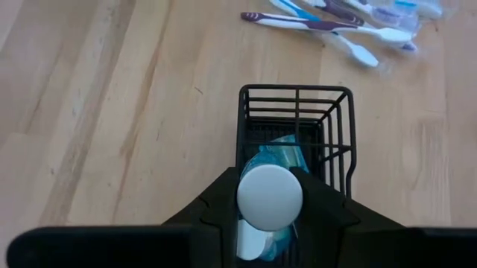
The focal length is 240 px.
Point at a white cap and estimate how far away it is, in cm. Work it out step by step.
Location: (269, 192)
Endpoints: (269, 164), (269, 231)
Span in the image = 231 - 164 = 67 px
Real span ≈ 2.2 cm
Distance = focal length * real span / span in the image = 240 * 2.2 / 67 = 7.9 cm
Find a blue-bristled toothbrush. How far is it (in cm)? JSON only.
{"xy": [408, 48], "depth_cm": 27.3}
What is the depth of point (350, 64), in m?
0.285
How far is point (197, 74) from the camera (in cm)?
28.1
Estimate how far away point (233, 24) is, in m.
0.296
